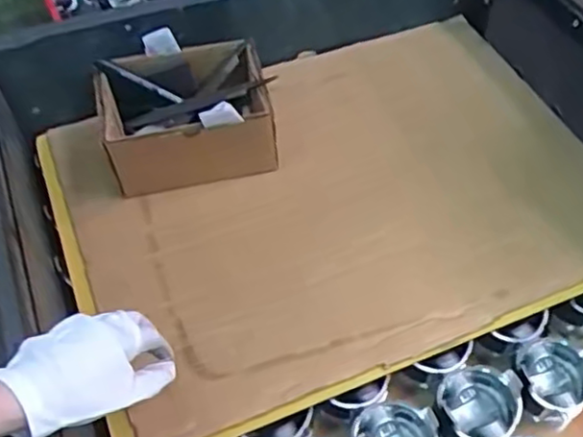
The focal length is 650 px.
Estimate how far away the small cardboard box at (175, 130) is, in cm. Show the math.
Opposite edges: (96, 107), (275, 78)
Real size: about 22.7 cm
Size in the image = sqrt((275 - 96)^2 + (107 - 78)^2) = 181 px
Depth = focal length * real size / size in the image = 650 * 22.7 / 181 = 81.5 cm
